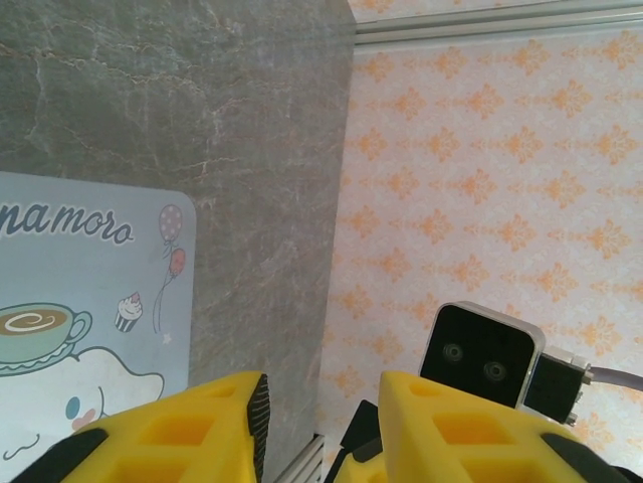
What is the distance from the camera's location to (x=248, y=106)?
1.238ft

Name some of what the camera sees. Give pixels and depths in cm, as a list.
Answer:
- pastel cartoon box (90, 302): 14.7 cm
- patterned wall (502, 151): 63.8 cm
- grey bench (231, 111): 35.1 cm

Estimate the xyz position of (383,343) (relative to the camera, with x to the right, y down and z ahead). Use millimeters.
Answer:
(115, 175, 683)

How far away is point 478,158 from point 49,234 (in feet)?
2.116

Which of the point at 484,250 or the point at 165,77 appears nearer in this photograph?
the point at 165,77

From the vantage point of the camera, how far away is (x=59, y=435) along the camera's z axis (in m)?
0.140

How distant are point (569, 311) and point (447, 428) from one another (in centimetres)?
63.5

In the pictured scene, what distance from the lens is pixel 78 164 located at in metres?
0.218

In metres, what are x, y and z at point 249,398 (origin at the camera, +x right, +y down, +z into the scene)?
(-0.013, 0.030, 0.075)

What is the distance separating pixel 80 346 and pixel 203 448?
111 mm

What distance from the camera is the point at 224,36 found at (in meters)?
0.332

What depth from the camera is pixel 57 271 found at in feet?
0.438

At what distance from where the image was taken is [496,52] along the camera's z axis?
64.9 cm

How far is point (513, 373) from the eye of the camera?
0.161 metres

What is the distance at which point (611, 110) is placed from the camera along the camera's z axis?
1.930 feet

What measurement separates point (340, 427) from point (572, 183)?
21.81 inches

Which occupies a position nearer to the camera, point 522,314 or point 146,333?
point 146,333

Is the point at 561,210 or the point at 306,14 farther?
the point at 561,210
